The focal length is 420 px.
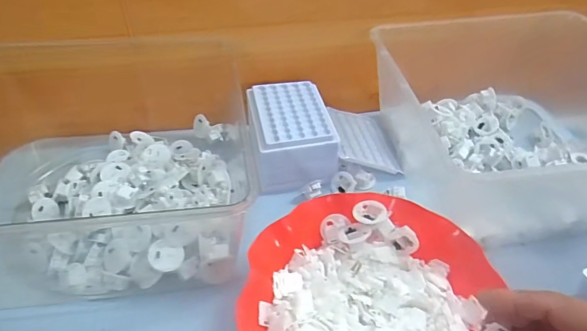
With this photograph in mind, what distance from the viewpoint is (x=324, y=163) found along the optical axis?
1.676 ft

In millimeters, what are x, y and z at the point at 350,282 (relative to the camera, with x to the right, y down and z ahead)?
(52, 107, 380)

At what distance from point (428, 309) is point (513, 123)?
0.36 metres

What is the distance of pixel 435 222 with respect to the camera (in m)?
0.41

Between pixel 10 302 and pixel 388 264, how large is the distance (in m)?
0.35

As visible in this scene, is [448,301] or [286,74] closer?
[448,301]

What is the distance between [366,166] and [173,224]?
25.7cm

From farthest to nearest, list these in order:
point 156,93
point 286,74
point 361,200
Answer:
1. point 286,74
2. point 156,93
3. point 361,200

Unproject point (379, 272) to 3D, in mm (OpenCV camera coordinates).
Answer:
(79, 99, 386)

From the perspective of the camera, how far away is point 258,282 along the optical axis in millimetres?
367

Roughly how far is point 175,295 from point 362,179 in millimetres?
261

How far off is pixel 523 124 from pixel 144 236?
0.53m

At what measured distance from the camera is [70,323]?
38.5 centimetres

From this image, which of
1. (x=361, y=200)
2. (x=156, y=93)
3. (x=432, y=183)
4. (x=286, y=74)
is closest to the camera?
(x=361, y=200)

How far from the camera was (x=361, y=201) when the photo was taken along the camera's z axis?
0.43m

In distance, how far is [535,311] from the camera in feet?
0.82

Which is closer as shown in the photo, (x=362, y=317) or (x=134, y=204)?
(x=362, y=317)

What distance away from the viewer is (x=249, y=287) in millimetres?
358

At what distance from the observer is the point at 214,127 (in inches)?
22.13

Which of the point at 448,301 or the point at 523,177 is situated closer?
the point at 448,301

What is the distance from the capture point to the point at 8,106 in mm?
541

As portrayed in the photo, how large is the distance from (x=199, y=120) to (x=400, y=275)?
337 mm

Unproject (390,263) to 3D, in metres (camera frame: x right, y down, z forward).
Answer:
(0.092, 0.093, 0.395)
